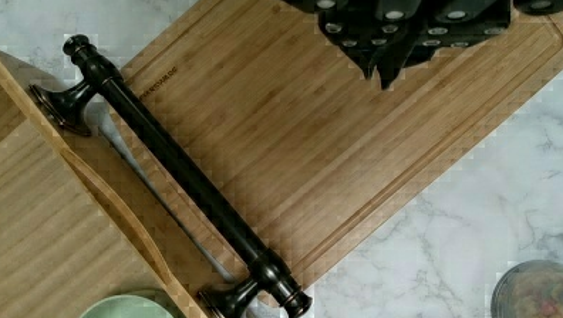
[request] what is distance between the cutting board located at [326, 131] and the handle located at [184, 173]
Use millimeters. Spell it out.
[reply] one hundred fifty-one millimetres
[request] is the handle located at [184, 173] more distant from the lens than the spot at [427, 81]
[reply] no
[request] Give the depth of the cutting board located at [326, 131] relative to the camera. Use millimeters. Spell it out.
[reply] four hundred forty-four millimetres
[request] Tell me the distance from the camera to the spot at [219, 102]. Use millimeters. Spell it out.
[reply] four hundred fifty-eight millimetres
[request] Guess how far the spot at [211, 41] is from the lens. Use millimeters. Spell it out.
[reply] four hundred sixty-four millimetres
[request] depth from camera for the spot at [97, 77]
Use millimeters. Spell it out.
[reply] three hundred ninety millimetres
